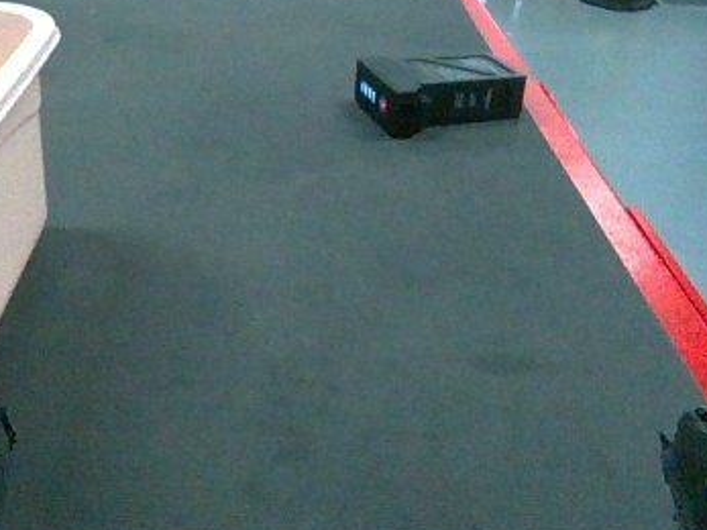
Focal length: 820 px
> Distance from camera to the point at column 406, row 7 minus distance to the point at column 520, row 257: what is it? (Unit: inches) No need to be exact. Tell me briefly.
It's 21in deeper.
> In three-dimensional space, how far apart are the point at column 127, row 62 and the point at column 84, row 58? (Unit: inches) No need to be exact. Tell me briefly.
My estimate is 2in.
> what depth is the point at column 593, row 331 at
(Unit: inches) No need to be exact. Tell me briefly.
It's 20in away.
